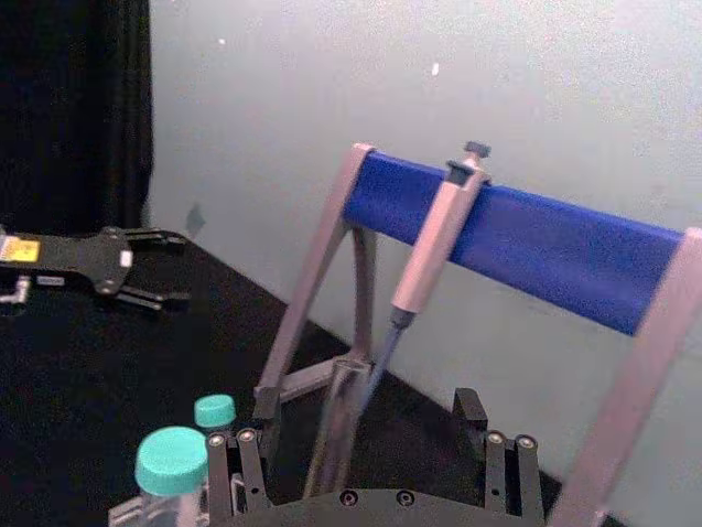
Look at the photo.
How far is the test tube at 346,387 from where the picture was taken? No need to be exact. 20cm
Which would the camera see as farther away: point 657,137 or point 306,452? Point 306,452
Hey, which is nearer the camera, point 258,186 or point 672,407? Point 672,407
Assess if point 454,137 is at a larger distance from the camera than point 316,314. No
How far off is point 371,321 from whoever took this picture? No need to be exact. 53cm
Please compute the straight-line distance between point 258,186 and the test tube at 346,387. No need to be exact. 56cm
